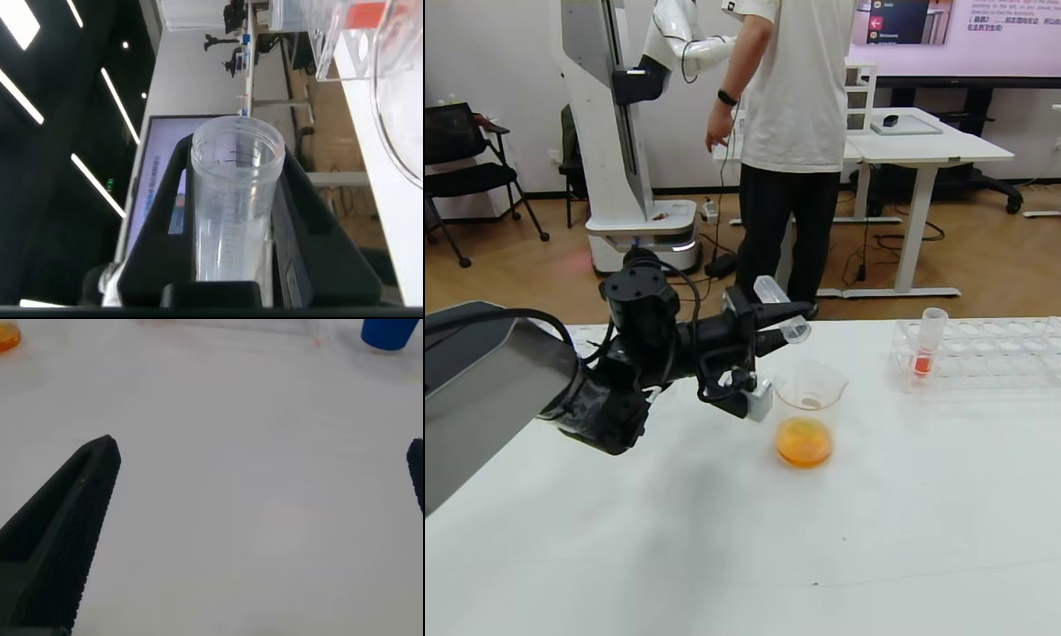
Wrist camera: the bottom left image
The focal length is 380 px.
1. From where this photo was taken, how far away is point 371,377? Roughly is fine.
About 43cm.
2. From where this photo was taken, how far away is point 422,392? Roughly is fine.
About 41cm.
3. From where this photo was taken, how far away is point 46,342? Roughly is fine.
About 45cm.
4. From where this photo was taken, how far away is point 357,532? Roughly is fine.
About 27cm.
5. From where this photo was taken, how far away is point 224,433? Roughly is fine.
About 35cm.
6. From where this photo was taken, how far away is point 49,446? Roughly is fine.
About 33cm.
